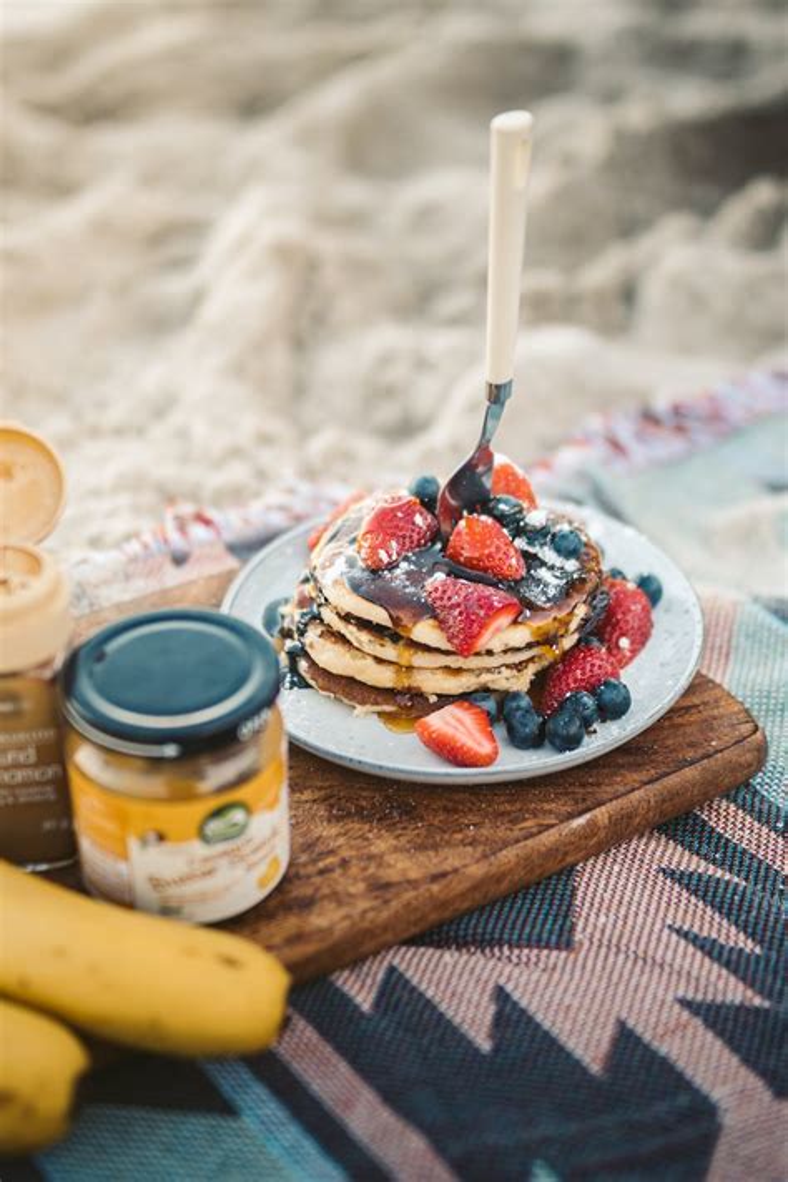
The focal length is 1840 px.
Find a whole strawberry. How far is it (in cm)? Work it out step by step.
Pixel: (625, 620)
Edges: (622, 667), (627, 582)
Span in pixels = √((627 - 622)² + (667 - 582)²) = 85 px
Physical span ≈ 3.4 cm
Depth = focal length · physical span / span in pixels = 1840 · 3.4 / 85 = 73.6 cm
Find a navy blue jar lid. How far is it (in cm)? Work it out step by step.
Pixel: (170, 682)
Edges: (62, 694), (278, 670)
Span in pixels = √((278 - 62)² + (694 - 670)²) = 217 px
Physical span ≈ 6.9 cm
Depth = focal length · physical span / span in pixels = 1840 · 6.9 / 217 = 58.5 cm
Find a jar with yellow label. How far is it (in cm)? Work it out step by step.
Pixel: (178, 765)
Edges: (162, 612), (195, 921)
Span in pixels = √((195 - 162)² + (921 - 612)²) = 311 px
Physical span ≈ 9.9 cm
Depth = focal length · physical span / span in pixels = 1840 · 9.9 / 311 = 58.6 cm
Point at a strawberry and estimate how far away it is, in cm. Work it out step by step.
Pixel: (469, 612)
Edges: (428, 595), (507, 624)
Span in pixels = √((507 - 428)² + (624 - 595)²) = 84 px
Physical span ≈ 3.2 cm
Depth = focal length · physical span / span in pixels = 1840 · 3.2 / 84 = 70.1 cm
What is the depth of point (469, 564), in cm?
70.8
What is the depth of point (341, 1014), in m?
0.620
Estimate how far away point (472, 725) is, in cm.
68.1
